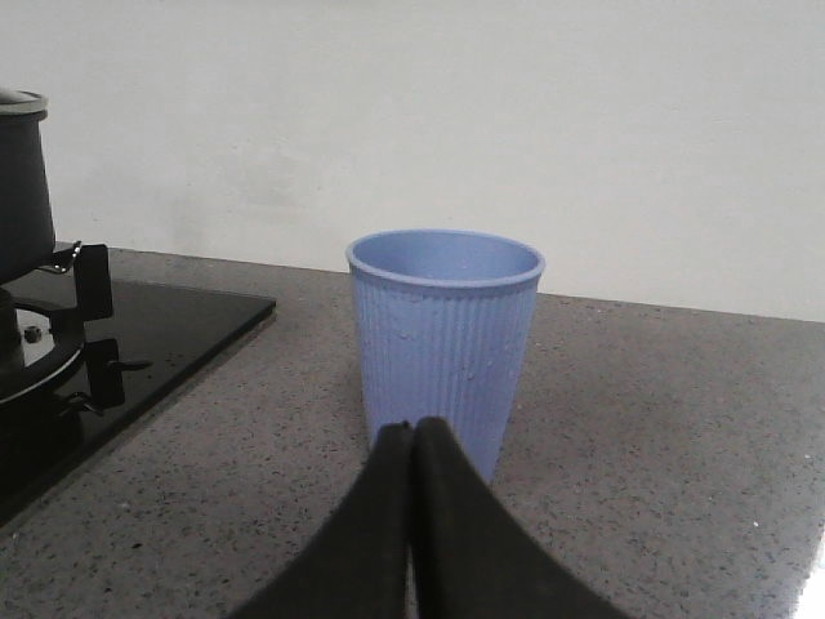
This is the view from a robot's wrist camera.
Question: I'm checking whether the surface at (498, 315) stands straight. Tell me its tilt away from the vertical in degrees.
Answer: 7

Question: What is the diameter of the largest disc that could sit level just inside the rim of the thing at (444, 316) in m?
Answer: 0.079

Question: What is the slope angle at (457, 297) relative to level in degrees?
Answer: 82

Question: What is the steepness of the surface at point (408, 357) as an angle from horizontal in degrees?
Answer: 85

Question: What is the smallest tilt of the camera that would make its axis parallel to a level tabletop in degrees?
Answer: 21

